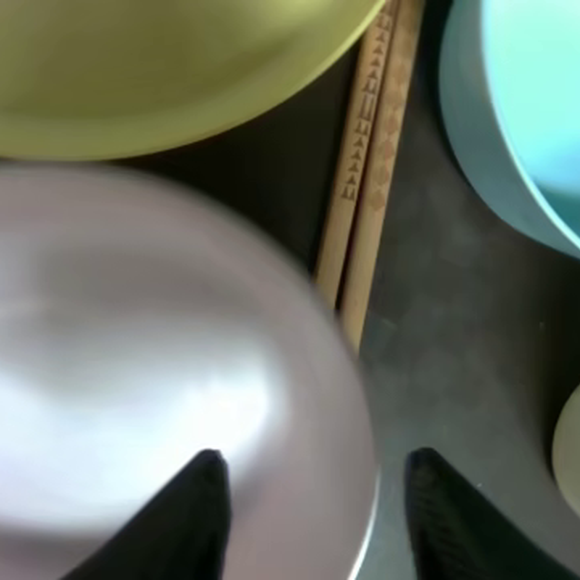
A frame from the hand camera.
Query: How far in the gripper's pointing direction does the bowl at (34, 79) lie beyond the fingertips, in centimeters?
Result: 7.1 centimeters ahead.
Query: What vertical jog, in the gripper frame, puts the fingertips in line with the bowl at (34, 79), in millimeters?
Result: You'd move 62 millimeters up.
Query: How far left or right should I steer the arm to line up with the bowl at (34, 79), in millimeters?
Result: Something like 70 millimeters left.
